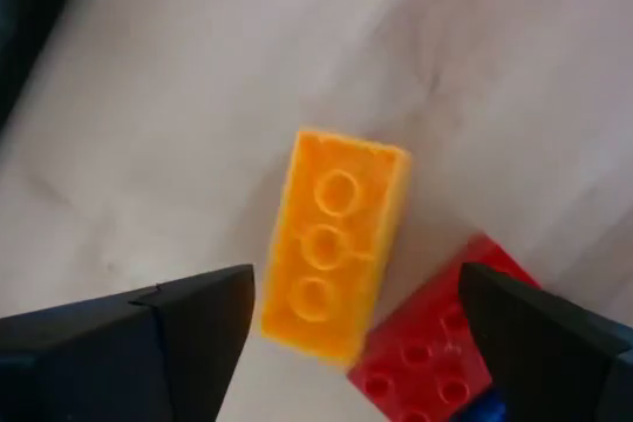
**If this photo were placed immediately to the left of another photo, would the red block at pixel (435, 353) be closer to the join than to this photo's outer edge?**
yes

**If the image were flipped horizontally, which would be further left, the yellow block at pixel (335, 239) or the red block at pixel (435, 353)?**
the red block

